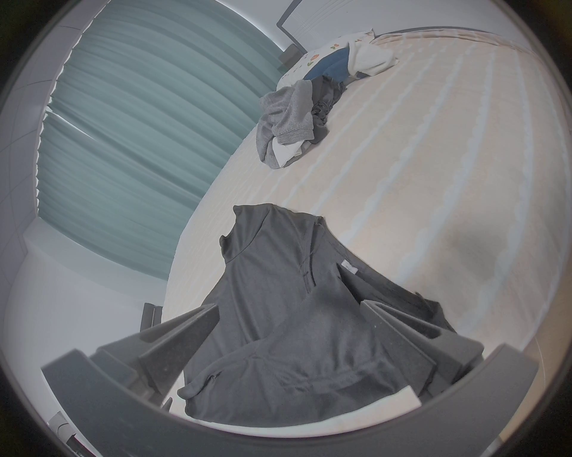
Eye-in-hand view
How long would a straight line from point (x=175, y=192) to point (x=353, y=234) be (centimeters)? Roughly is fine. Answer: approx. 172 cm
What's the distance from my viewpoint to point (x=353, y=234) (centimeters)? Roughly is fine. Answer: approx. 18 cm
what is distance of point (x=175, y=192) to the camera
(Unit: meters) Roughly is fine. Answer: approx. 1.35 m
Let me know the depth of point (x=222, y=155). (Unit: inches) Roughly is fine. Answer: approx. 51 in
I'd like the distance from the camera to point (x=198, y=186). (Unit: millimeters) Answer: approx. 1403 mm
